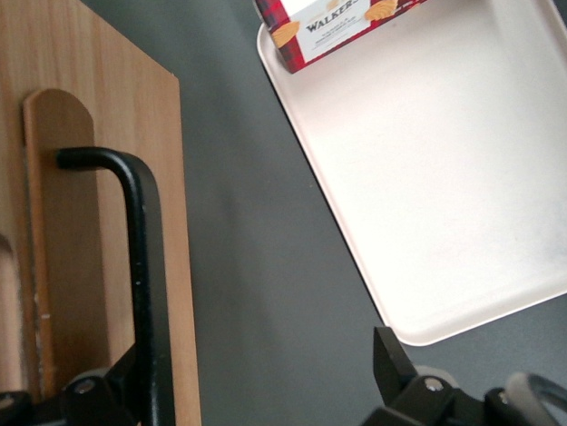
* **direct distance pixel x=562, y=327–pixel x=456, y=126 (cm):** 22.9
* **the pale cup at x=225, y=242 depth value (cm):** not in this picture
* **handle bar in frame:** Y
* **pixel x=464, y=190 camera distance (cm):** 35.3
